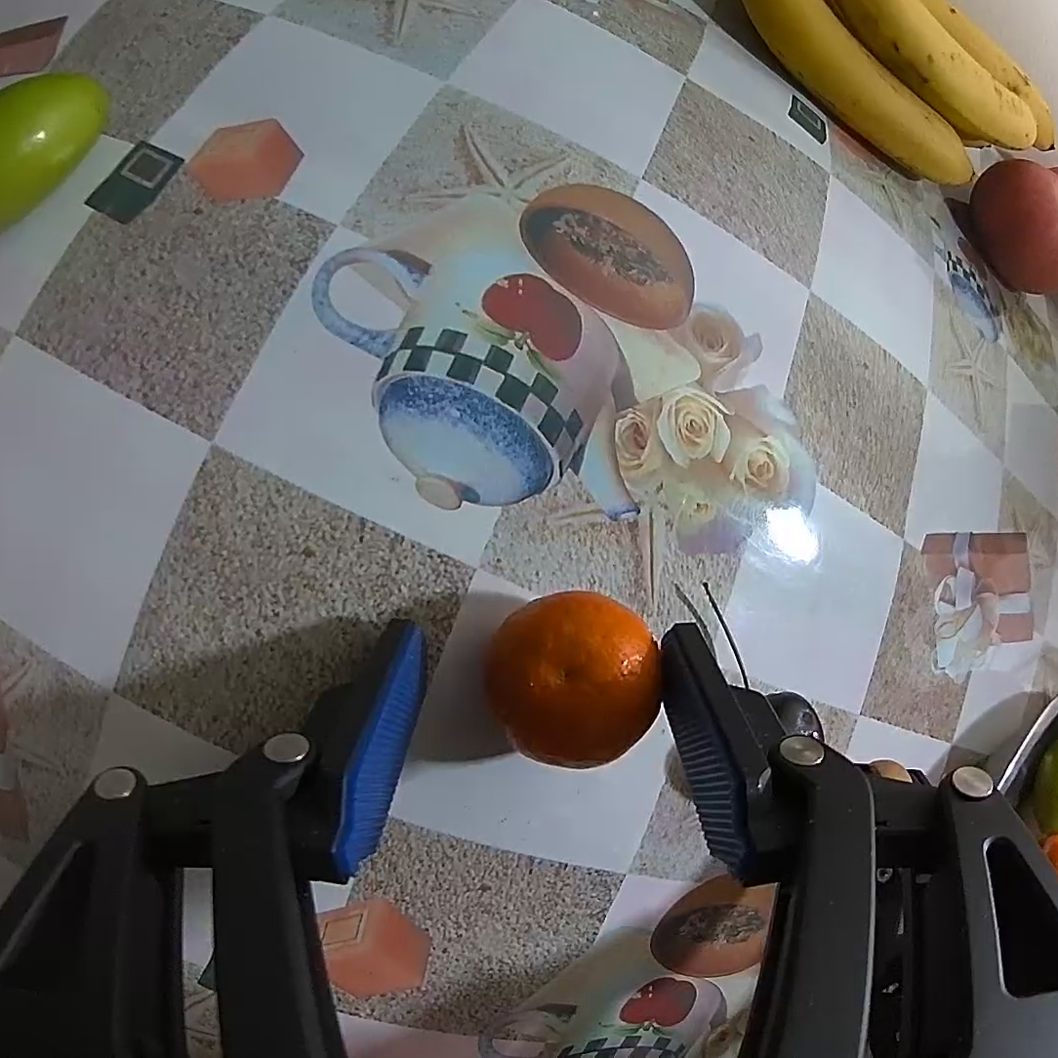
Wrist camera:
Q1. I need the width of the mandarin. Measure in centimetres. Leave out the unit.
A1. 3

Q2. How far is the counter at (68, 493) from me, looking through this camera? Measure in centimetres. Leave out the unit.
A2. 11

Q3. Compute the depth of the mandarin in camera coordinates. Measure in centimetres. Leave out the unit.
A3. 11

